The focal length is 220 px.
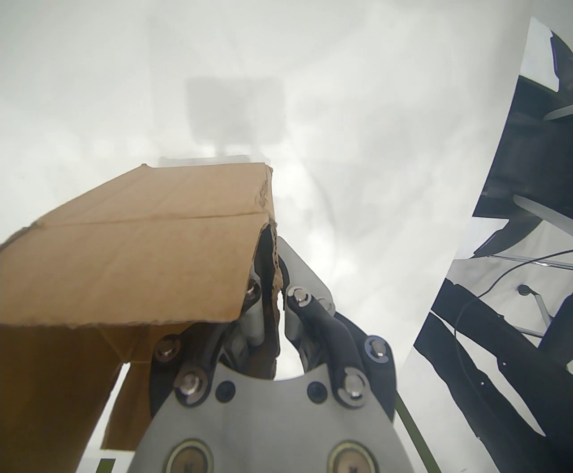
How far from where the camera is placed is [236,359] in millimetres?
83

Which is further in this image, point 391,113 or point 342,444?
point 391,113

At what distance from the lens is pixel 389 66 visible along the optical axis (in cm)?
15.3

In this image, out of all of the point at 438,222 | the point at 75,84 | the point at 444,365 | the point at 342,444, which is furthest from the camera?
the point at 444,365

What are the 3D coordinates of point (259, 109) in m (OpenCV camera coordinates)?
(-0.010, -0.095, 0.152)

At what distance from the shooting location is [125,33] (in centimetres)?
12.2

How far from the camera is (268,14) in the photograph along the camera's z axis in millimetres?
130

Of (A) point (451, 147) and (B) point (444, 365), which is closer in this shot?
(A) point (451, 147)

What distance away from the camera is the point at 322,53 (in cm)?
14.4

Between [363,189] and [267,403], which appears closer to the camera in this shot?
[267,403]

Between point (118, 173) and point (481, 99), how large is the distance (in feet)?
1.019

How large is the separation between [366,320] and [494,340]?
777mm

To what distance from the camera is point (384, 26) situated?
0.141m

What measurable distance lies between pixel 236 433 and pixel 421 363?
1872mm

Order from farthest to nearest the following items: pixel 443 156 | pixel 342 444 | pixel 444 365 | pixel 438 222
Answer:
pixel 444 365, pixel 438 222, pixel 443 156, pixel 342 444

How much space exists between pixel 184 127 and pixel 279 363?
0.275 metres

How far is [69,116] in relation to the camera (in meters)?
0.135

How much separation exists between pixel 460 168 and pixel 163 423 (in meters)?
0.281

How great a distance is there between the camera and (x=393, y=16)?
13.9 centimetres

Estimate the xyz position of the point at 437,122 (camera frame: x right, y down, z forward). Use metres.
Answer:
(0.141, -0.102, 0.176)

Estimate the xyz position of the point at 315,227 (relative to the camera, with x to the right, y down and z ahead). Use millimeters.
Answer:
(39, -12, 198)

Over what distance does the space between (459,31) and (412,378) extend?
6.420 feet

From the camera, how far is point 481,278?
3.631ft
